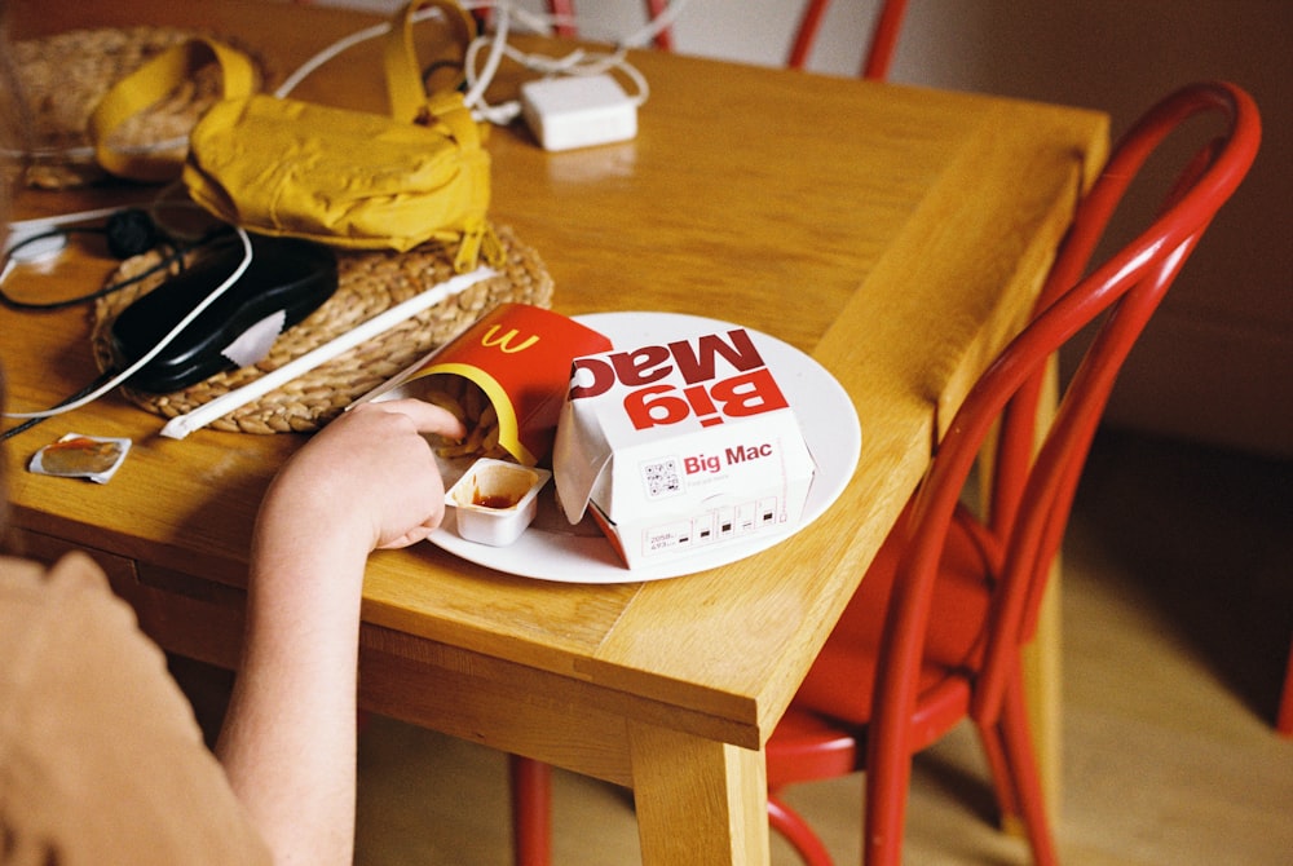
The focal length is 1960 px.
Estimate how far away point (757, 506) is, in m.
1.201
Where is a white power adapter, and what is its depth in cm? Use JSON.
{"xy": [578, 111], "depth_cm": 174.4}
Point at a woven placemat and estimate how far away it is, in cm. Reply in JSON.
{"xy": [336, 319], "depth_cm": 144.2}
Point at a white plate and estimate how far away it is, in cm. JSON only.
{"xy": [588, 542], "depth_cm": 122.6}
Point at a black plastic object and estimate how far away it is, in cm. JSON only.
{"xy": [225, 316], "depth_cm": 137.5}
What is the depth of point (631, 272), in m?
1.536
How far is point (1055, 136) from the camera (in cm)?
173.6
